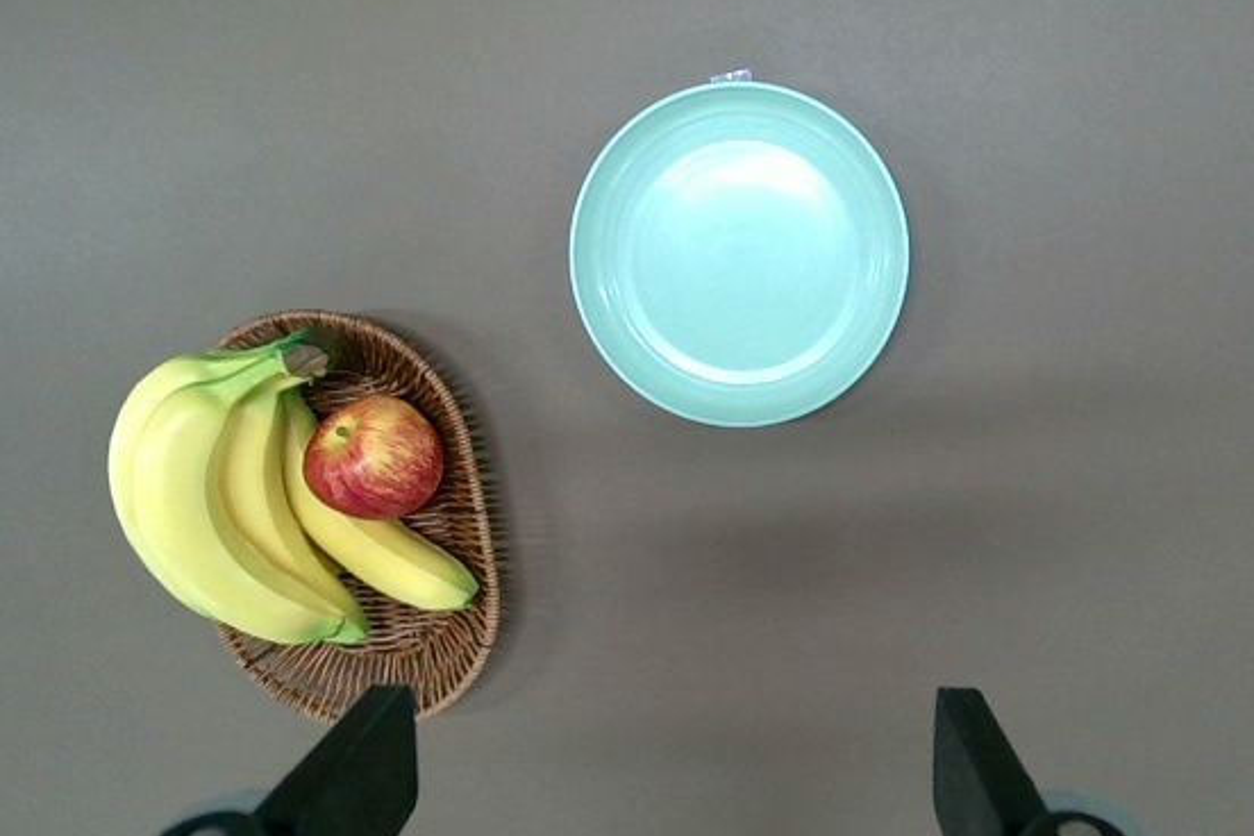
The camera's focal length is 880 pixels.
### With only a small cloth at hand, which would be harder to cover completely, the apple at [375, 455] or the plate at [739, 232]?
the plate

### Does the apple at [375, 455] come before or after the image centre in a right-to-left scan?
after

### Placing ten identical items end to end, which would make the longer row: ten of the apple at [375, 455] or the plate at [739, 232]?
the plate

